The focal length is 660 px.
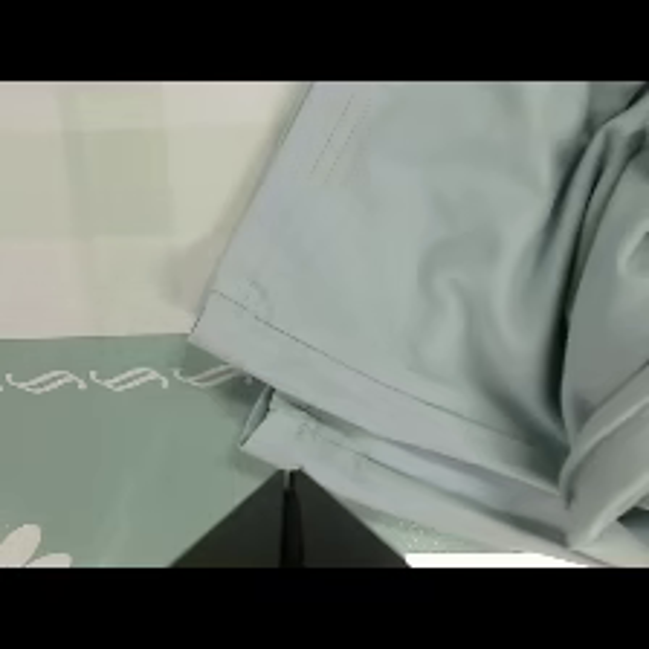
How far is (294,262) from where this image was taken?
0.291 meters

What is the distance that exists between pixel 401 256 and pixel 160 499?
16.3 cm

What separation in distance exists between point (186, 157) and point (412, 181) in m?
0.095

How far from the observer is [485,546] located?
334mm

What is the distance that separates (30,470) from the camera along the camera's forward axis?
0.319 meters

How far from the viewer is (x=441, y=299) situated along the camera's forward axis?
0.294 metres

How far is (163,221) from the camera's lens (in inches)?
11.19

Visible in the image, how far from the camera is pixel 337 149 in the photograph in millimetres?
276

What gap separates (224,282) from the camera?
0.292m

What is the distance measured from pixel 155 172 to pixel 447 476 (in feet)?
0.631

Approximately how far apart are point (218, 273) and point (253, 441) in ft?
0.264

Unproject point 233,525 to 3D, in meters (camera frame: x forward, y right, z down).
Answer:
(0.150, -0.011, 0.037)

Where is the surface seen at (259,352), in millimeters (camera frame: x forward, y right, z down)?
(299, -10, -4)

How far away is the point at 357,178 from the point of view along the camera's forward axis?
0.280m

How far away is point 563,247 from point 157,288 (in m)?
0.178

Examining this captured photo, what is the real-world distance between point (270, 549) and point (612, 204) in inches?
8.67

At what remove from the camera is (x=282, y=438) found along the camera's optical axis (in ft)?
1.022

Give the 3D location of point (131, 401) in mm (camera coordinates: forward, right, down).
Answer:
(309, -70, 19)
